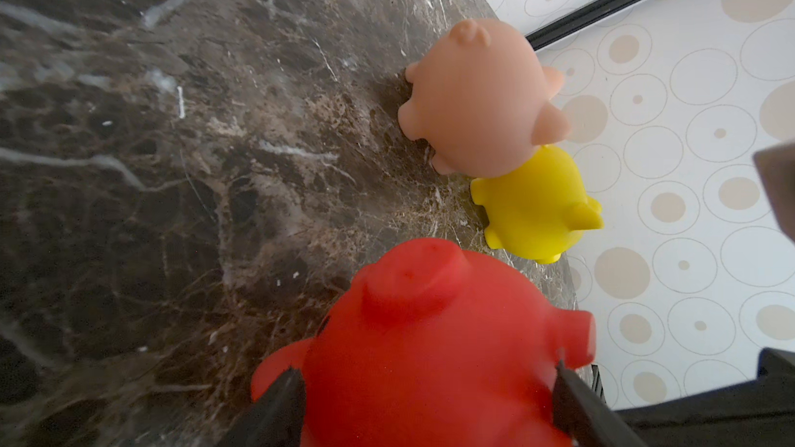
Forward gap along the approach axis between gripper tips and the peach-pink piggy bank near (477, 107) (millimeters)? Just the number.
165
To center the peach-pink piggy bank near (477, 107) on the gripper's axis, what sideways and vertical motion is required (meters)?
0.036 to the right, 0.041 up
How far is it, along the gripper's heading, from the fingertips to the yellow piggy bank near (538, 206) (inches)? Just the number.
8.1
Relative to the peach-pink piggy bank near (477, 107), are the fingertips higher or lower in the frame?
lower
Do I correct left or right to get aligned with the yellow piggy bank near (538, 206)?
right
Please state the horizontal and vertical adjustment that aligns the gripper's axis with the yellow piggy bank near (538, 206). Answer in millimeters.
106 to the right, 53 down
